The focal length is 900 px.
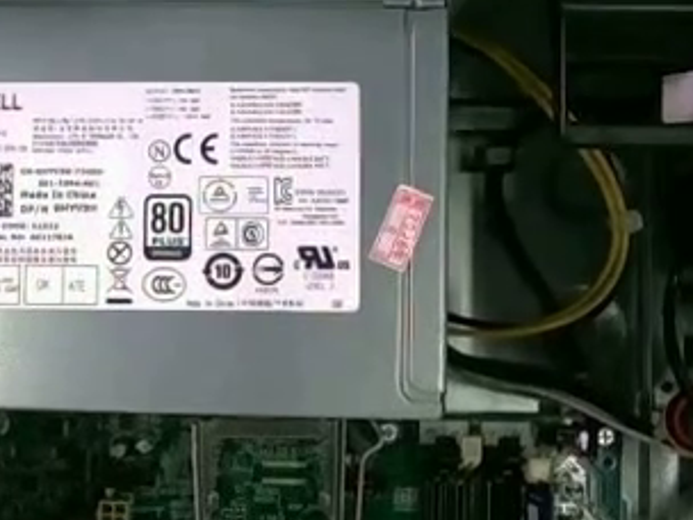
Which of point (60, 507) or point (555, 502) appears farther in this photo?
point (555, 502)

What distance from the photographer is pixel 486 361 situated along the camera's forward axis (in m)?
0.316

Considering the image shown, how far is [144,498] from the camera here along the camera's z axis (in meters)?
0.295

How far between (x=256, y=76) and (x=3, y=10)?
0.049 meters

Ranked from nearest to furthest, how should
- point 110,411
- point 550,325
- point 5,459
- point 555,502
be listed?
point 110,411
point 550,325
point 5,459
point 555,502

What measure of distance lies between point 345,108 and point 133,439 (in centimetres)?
17.0

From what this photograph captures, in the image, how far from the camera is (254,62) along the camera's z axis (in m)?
0.170

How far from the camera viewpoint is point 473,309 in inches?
12.84

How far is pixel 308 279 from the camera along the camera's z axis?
0.167m

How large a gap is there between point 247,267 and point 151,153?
0.091 feet

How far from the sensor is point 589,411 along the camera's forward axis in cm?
30.8

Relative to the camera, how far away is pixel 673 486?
324mm

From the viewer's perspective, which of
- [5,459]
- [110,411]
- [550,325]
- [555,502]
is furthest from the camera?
[555,502]

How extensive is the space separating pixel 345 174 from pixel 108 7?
54 mm

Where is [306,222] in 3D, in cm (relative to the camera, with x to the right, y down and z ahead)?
(-0.8, -0.7, 16.8)

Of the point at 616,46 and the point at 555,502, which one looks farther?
the point at 555,502

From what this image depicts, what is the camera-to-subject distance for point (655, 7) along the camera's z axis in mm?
179

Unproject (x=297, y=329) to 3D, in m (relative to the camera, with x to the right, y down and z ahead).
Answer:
(-0.009, 0.013, 0.166)

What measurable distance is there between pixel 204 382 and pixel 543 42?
0.116m

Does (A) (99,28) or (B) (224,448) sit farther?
(B) (224,448)

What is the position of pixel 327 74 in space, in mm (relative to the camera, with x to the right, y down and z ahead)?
(-4, -34, 171)

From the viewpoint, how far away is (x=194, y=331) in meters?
0.164

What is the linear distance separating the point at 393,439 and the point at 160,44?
178 millimetres
